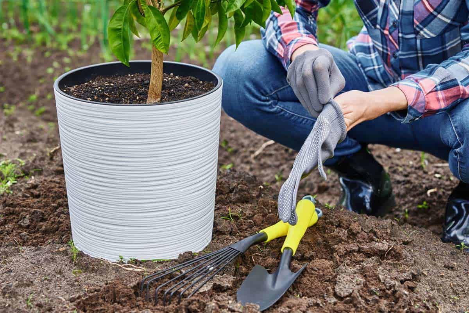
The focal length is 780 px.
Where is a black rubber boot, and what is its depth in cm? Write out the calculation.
Pixel: (365, 184)
Edges: (348, 157), (382, 215)
Span in the image = √((382 - 348)² + (215 - 157)²) = 67 px
Physical span ≈ 15.8 cm
Depth = focal length · physical span / span in the image = 780 · 15.8 / 67 = 183.9 cm
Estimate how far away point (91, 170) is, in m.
1.375
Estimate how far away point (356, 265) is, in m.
1.443
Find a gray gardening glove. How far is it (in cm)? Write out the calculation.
Pixel: (312, 157)
Edges: (280, 218), (338, 104)
Span in the image = √((338 - 280)² + (218 - 104)²) = 128 px
Physical span ≈ 22.1 cm
Depth = focal length · physical span / span in the image = 780 · 22.1 / 128 = 134.7 cm
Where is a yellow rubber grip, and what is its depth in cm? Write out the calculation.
Pixel: (284, 227)
Edges: (258, 232), (317, 213)
Span in the image = √((317 - 258)² + (232 - 213)²) = 62 px
Physical span ≈ 11.6 cm
Depth = focal length · physical span / span in the image = 780 · 11.6 / 62 = 145.9 cm
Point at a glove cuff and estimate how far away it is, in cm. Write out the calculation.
Pixel: (335, 118)
Edges: (328, 101), (344, 138)
Span in the image = √((344 - 328)² + (138 - 101)²) = 40 px
Physical span ≈ 7.2 cm
Depth = focal length · physical span / span in the image = 780 · 7.2 / 40 = 140.4 cm
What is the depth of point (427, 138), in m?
1.681
